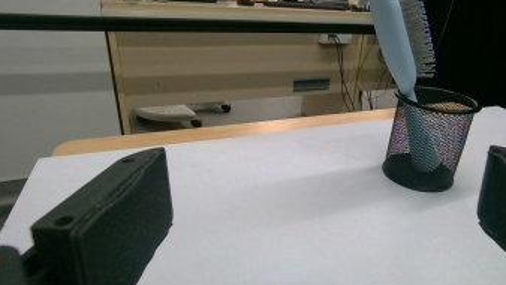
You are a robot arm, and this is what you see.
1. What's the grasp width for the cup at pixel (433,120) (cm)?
7.6 cm
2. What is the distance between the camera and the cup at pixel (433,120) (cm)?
32.8 cm
